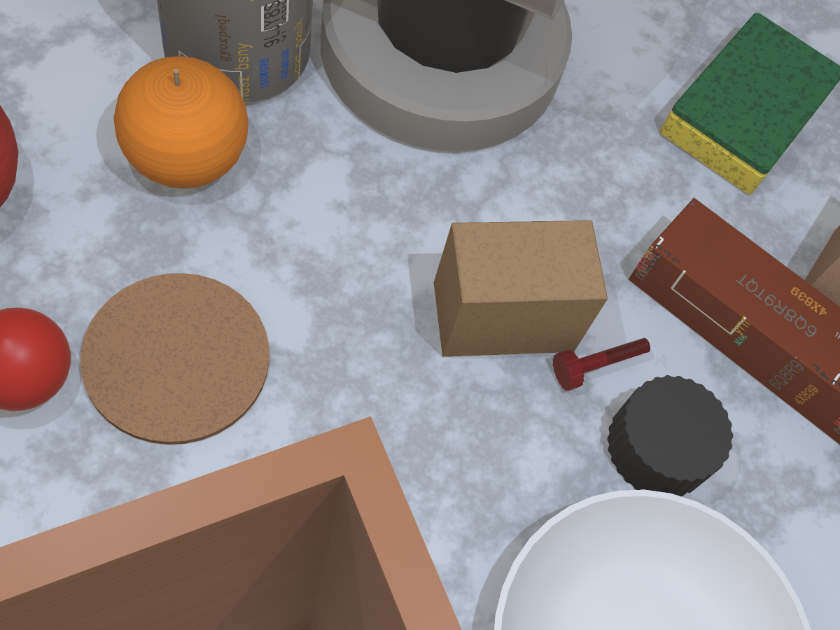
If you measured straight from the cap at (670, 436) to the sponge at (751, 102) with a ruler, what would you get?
215 mm

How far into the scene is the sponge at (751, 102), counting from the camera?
587 mm

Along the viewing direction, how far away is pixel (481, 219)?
560 mm

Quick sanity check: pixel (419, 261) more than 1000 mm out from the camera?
No

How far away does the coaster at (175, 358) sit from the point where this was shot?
497 mm

